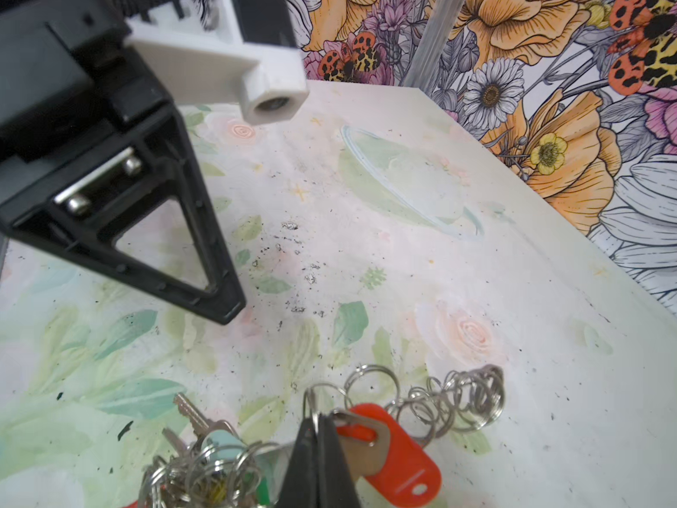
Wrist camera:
The front-to-back separation from the spot at <144, 481> back to the spot at <537, 88> is 409 millimetres.
In camera coordinates, the spot at <233, 139> has a depth of 399 millimetres.
The distance from the camera to the spot at <269, 303> is 257 millimetres.
The distance between the lens and the spot at <630, 173> is 473 millimetres.
Along the camera's viewing axis, the spot at <646, 212> is 462 millimetres out.
